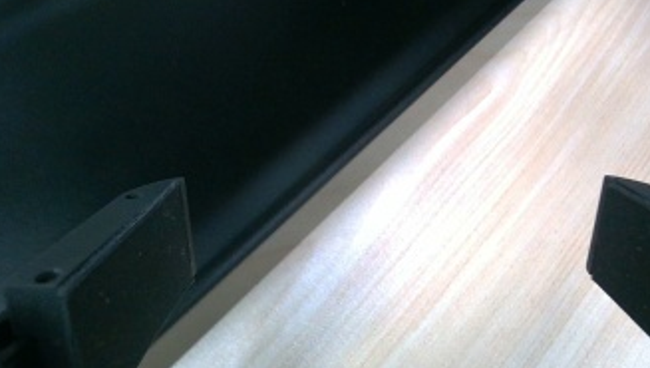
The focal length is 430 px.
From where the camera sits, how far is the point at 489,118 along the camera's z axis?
0.25 metres

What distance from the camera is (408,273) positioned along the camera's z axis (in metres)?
0.21

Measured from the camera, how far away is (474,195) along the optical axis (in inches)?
9.10

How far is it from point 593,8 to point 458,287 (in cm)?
22.3

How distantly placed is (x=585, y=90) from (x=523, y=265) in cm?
12.6

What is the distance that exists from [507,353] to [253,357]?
119 millimetres

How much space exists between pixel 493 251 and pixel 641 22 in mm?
208

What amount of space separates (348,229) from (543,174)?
0.383 feet

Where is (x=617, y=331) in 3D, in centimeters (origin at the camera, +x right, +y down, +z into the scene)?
(14.6, 7.3, 20.9)

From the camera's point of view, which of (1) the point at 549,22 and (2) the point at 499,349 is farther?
(1) the point at 549,22

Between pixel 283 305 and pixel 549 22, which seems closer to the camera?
pixel 283 305

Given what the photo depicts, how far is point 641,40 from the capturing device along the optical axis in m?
0.28

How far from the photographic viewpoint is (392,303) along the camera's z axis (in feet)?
0.69

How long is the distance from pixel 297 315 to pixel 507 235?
0.12 m

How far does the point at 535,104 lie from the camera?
256 millimetres

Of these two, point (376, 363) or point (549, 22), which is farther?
point (549, 22)

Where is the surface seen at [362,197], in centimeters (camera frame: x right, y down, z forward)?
(2.0, 0.7, 22.7)

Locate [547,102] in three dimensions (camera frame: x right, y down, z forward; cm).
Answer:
(13.7, -5.0, 25.6)

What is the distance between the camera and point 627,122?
0.25m

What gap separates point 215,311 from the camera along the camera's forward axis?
201 millimetres

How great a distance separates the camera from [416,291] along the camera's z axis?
0.21 m
